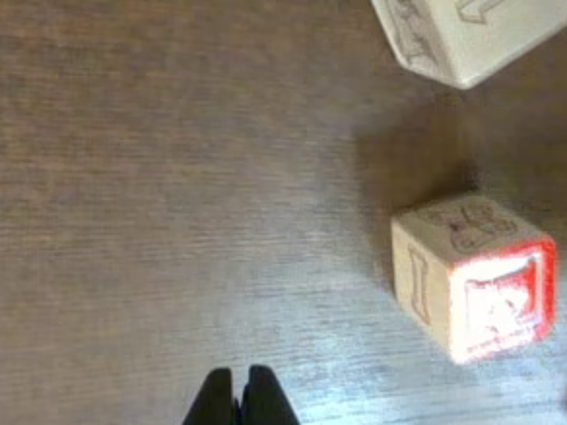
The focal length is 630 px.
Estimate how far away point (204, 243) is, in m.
0.166
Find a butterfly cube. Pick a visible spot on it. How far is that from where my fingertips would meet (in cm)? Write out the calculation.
Where the fingertips would meet: pixel (240, 400), depth ≈ 9.5 cm
Butterfly cube: pixel (474, 257), depth ≈ 15.2 cm
Ahead = object depth - fingertip depth = 15.2 - 9.5 = 5.7 cm
Right of the fingertips ≈ 5.6 cm
Down from the fingertips ≈ -1.5 cm
Straight-line distance = sqrt(ahead^2 + right^2 + down^2) = sqrt(5.7^2 + 5.6^2 + (-1.5)^2) = 8.1 cm
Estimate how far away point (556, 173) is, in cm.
18.8
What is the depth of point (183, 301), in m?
0.170
